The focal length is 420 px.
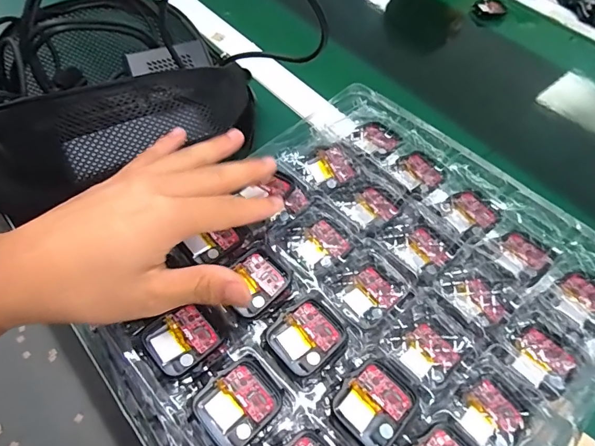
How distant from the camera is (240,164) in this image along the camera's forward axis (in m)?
0.274

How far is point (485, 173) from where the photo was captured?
0.333 metres

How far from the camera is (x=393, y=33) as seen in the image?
1136 mm

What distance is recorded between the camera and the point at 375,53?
1.177m

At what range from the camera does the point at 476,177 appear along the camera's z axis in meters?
0.335

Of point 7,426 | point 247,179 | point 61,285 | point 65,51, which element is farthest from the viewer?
point 7,426

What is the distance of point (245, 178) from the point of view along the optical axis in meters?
0.278

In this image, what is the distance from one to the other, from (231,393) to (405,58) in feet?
3.760

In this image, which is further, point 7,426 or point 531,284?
point 7,426

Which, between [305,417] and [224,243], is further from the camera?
[224,243]

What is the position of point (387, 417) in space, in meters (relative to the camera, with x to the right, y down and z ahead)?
(0.050, 0.108, 0.236)

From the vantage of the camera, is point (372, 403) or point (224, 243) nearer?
point (372, 403)

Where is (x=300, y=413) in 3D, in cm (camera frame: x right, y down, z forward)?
(0.1, 10.6, 23.3)

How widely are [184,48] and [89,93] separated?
11.1cm

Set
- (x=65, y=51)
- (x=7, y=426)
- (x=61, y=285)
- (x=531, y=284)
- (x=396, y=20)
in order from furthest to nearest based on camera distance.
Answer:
(x=396, y=20)
(x=7, y=426)
(x=65, y=51)
(x=531, y=284)
(x=61, y=285)

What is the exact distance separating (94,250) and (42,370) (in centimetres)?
95.1

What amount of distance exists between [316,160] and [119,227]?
181mm

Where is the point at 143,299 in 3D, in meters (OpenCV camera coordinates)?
(-0.083, 0.041, 0.220)

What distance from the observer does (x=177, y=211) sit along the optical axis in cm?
22.6

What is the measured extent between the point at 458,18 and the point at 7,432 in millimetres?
1459

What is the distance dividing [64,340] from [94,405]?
17.4 centimetres

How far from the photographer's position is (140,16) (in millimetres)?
430

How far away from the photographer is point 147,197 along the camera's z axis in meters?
0.220
